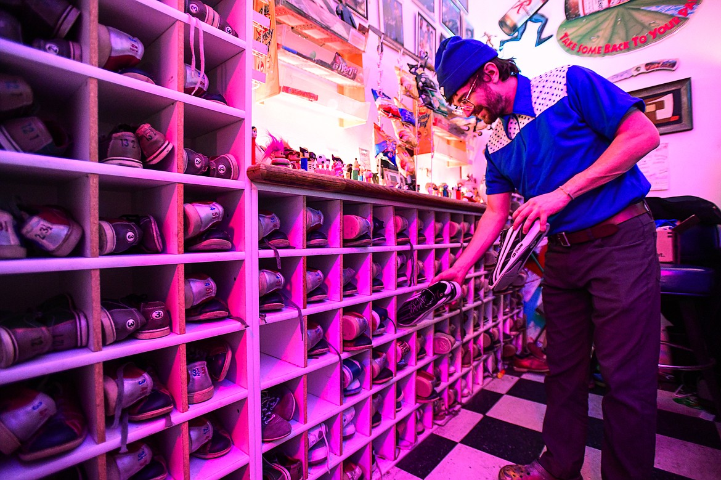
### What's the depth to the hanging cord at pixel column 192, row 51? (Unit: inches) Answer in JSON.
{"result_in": 40.5}

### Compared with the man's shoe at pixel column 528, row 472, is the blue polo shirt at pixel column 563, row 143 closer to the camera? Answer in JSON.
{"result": true}

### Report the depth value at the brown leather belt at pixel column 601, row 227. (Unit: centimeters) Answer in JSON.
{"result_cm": 121.8}

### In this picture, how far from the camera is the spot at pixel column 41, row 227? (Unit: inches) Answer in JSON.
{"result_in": 33.0}

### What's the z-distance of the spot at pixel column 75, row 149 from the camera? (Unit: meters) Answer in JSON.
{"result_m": 0.929}

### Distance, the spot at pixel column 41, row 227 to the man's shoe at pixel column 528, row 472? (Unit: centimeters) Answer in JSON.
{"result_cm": 154.7}

